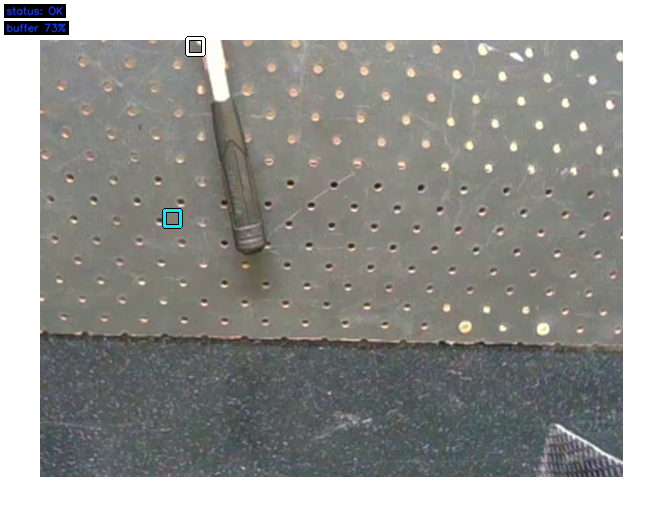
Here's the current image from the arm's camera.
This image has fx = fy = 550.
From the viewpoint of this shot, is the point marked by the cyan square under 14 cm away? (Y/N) N
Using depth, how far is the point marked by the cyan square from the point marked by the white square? 9.8 cm
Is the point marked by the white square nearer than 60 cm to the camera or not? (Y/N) Y
